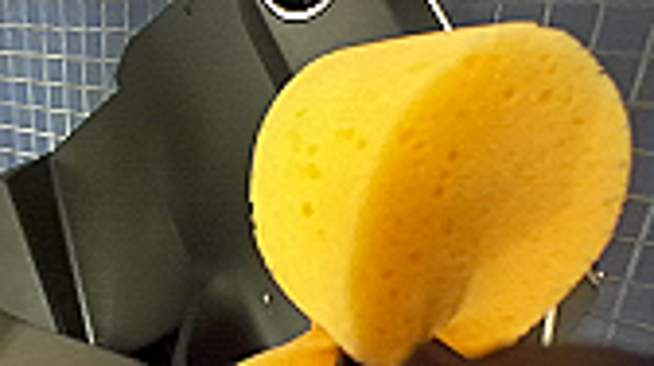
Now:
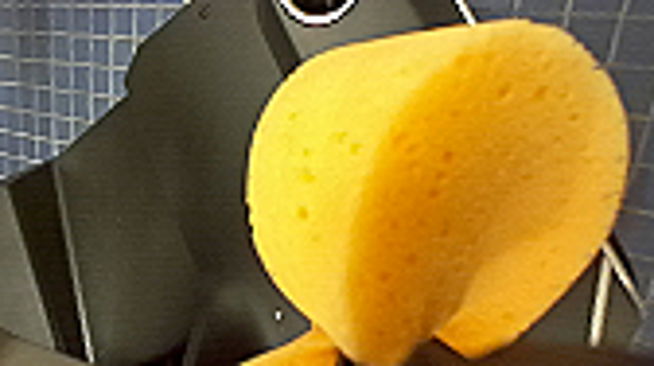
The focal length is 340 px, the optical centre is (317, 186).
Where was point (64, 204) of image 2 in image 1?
[61, 197]
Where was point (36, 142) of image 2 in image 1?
[32, 135]
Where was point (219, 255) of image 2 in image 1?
[211, 244]
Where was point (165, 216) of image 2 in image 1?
[159, 207]
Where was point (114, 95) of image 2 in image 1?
[108, 87]
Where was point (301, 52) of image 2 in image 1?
[283, 49]
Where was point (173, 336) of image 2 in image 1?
[169, 322]
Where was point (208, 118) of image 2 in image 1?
[196, 113]
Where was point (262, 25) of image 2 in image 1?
[246, 22]
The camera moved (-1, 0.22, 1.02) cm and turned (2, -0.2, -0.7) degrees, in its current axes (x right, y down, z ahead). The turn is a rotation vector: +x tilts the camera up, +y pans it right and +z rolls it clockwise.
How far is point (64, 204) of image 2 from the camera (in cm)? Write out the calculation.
In image 1: (61, 197)
Lens distortion: small
With the camera's turn undone = (61, 197) rotated by (-2, 0.2, 0.7) degrees = (62, 206)
Shift in x = 62 - 64 = -2 px, too small to triangulate
Depth ~ 36.8 cm
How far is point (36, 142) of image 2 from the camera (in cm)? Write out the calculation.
In image 1: (32, 135)
Lens distortion: small
With the camera's turn undone = (32, 135) rotated by (-2, 0.2, 0.7) degrees = (36, 144)
Shift in y = 144 - 142 = 2 px, too small to triangulate
Depth ~ 71.8 cm
